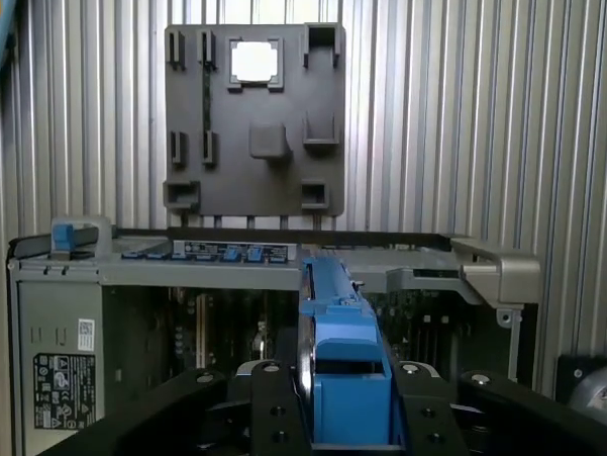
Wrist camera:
- I need to know which of the point at column 321, row 317 and the point at column 123, row 193 is farther from the camera.
= point at column 123, row 193
- Depth of the point at column 118, row 364 from the viewer (mm)? Leave out the unit.
= 342
- Estimate how far from the lens the point at column 238, row 21 is. I need it in mm. Leave out the unit.
= 453
- Say whether the point at column 376, row 32 is located less than 200 millimetres from the camera that shot this.
= Nope.
- Between the point at column 118, row 364 and the point at column 95, row 21, what's the distance (mm)? Leave out the unit.
= 384
